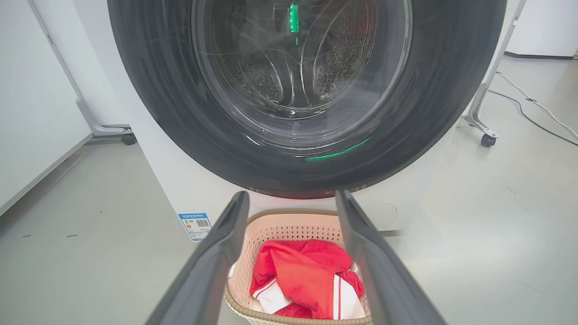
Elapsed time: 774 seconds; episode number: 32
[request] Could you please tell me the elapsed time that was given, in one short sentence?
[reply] The elapsed time given is 774 seconds.
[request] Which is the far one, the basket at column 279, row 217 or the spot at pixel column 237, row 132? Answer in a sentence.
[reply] The basket at column 279, row 217 is further away.
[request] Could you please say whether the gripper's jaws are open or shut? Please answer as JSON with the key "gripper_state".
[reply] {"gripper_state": "open"}
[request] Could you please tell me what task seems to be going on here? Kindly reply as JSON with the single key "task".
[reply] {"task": "handling laundry at a front-loading machine"}
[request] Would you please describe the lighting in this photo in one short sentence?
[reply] The scene is brightly and fairly evenly lit.
